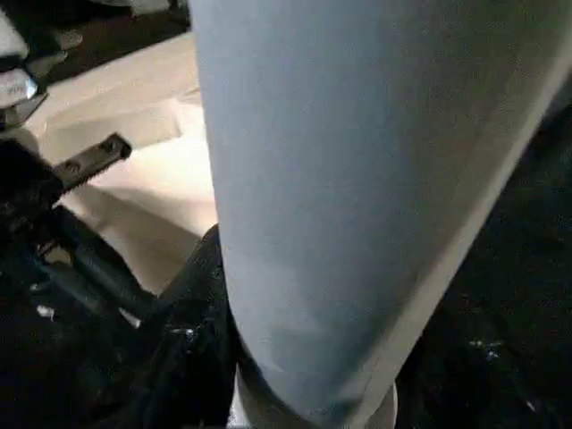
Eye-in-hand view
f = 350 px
Prompt: Where in the image do you see the leg, and how far from the camera (in inches)?
Response: (357, 178), 1.8 inches

Prompt: Under 6 inches from the camera, the spot at (292, 391)? Return a boolean.
Response: True

Prompt: Who's farther from the camera here, the spot at (524, 186) or the spot at (512, 265)?
Response: The spot at (524, 186)

